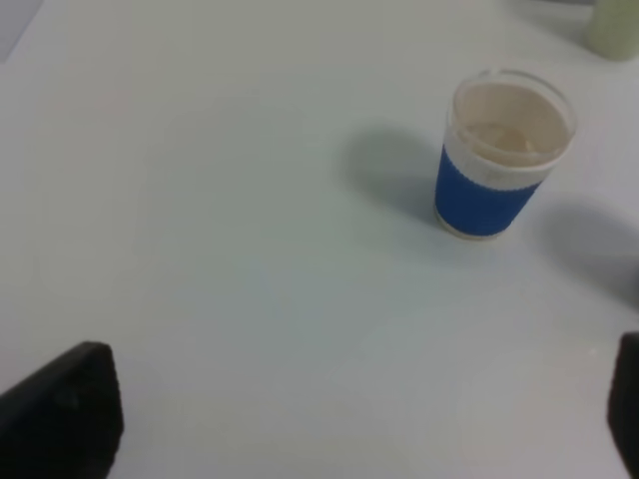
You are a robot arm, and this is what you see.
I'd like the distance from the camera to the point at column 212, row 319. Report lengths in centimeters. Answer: Somewhere near 34.9 cm.
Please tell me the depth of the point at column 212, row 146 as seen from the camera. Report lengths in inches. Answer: I'd estimate 17.1 in.
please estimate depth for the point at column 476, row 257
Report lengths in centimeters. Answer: That's 39.2 cm.
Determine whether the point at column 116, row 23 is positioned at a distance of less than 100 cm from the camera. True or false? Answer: true
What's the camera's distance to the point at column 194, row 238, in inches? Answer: 15.1 in, roughly.
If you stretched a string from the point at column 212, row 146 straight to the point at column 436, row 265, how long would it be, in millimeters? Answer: My estimate is 180 mm.
